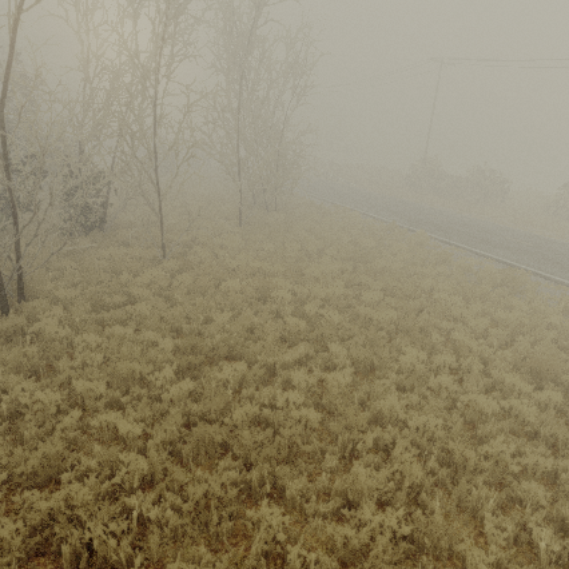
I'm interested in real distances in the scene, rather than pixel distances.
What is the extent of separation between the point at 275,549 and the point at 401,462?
7.36 ft

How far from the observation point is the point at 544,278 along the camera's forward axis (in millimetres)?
15701

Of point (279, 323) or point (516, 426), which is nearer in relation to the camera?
point (516, 426)

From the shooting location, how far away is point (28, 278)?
12747mm

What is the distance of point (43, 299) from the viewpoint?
38.6 ft

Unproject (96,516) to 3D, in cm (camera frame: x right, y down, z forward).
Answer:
(-223, 280, 553)

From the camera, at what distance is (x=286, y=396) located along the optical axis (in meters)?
7.54

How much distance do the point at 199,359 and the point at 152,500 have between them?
310cm

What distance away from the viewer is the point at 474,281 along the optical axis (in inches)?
599

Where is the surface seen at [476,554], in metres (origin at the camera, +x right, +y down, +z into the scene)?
(2.20, 3.07, 4.78)

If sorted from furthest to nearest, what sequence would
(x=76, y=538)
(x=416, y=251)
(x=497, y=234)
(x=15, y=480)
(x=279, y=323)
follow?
(x=497, y=234) → (x=416, y=251) → (x=279, y=323) → (x=15, y=480) → (x=76, y=538)

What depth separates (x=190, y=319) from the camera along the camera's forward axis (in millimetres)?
11229

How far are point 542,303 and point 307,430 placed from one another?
9.48m

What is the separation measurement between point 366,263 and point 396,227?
655 cm

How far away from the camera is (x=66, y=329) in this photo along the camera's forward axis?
978cm

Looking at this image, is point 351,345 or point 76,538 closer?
point 76,538

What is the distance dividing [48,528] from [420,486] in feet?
15.4

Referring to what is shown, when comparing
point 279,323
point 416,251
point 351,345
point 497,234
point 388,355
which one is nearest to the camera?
point 388,355

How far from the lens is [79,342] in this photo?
9401 mm

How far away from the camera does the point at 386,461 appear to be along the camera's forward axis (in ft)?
21.5

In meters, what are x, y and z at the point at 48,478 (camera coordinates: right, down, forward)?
(-3.18, 2.64, 6.29)

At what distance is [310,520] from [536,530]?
9.46 feet

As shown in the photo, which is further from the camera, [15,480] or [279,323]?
[279,323]
